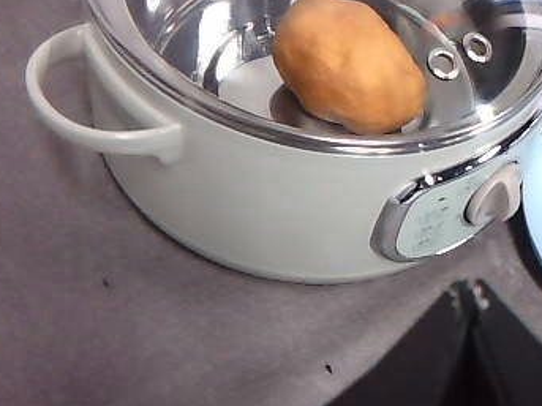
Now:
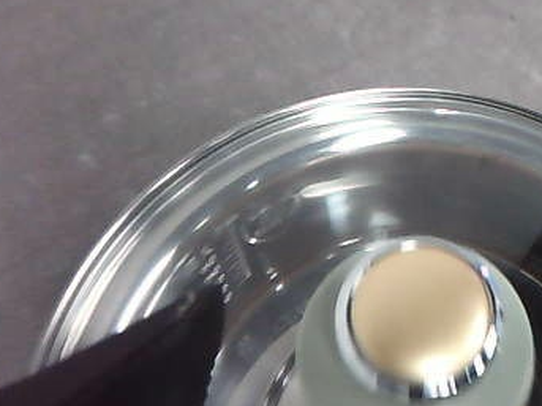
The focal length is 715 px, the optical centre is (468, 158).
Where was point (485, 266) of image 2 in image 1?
out of view
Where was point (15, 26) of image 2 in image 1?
out of view
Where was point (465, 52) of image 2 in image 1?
out of view
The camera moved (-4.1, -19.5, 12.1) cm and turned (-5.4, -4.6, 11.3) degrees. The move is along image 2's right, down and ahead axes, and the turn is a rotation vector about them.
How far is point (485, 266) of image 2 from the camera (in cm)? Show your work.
In image 1: out of view, so can't triangulate
Depth by eye ~ 21.4 cm
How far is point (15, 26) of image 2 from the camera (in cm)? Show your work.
In image 1: out of view, so can't triangulate
Depth by eye ~ 49.9 cm
